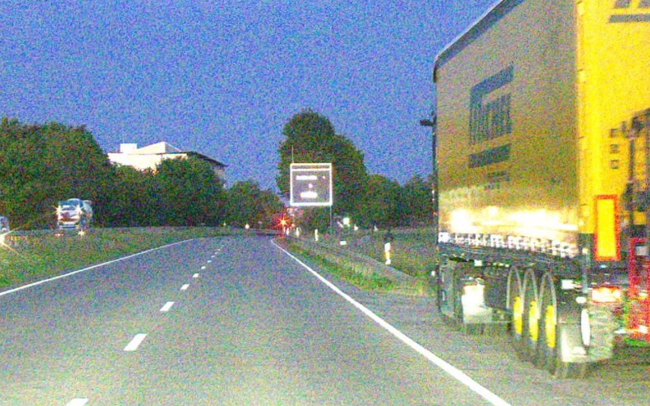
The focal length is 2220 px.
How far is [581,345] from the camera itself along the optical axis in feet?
70.3

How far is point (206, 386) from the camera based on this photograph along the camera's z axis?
66.3ft

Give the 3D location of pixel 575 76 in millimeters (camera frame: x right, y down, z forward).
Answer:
(2305, -1157, 20503)

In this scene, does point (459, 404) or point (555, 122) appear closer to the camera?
point (459, 404)

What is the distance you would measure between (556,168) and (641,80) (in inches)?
115

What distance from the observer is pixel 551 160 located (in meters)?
22.3

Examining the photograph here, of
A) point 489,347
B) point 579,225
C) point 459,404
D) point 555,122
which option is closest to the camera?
point 459,404

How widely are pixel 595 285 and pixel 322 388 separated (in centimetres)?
273

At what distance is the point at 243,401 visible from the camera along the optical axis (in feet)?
61.1

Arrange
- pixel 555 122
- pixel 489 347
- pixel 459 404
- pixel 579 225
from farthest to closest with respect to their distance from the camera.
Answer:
pixel 489 347 → pixel 555 122 → pixel 579 225 → pixel 459 404

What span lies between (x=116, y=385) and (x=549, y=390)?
394cm

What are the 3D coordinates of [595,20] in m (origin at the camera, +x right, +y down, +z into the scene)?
(2.34, -1.57, 19.29)

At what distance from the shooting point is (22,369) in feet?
72.9

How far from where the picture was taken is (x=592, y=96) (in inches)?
764

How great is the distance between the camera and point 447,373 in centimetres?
2234

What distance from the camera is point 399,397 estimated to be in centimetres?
1920

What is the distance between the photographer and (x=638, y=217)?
19.2m

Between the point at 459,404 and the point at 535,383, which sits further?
the point at 535,383

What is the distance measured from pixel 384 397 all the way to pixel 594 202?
8.16 ft

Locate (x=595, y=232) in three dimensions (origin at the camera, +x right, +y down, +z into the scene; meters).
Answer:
(2.37, 0.26, 19.57)

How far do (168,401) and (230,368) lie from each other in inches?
162

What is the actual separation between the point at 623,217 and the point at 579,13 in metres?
1.81

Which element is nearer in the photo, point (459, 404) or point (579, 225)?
point (459, 404)
